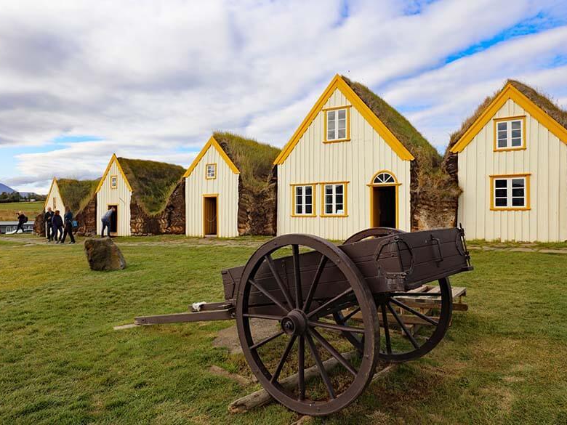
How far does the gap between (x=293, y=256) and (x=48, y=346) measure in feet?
11.9

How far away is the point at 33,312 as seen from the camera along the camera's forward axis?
6747mm

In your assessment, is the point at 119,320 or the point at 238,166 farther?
the point at 238,166

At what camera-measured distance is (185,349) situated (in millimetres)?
4893

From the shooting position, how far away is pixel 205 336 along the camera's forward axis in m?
5.41

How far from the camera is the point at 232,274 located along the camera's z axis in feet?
12.9

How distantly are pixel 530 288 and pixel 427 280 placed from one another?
6.03 meters

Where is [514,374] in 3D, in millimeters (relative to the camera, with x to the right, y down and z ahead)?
(2178, 1530, 4008)

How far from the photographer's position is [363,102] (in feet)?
62.6

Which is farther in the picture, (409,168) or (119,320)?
(409,168)

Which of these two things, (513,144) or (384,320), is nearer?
(384,320)

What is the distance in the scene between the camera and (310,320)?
11.1 feet

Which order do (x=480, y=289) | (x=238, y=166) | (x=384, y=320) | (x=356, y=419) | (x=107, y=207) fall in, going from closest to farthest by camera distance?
(x=356, y=419)
(x=384, y=320)
(x=480, y=289)
(x=238, y=166)
(x=107, y=207)

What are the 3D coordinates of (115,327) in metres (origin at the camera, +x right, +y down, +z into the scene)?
(-2.29, 1.57, 5.82)

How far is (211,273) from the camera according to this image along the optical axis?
10.4 metres

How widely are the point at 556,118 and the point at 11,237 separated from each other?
96.2 feet

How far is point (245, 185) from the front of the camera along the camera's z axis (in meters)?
22.2

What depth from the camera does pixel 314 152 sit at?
2016cm

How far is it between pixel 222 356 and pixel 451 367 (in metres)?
2.36

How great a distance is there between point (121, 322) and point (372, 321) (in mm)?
4569

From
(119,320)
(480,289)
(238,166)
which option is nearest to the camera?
(119,320)

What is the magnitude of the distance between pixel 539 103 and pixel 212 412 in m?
18.1

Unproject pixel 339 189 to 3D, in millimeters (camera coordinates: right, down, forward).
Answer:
(2555, -1069, 19550)
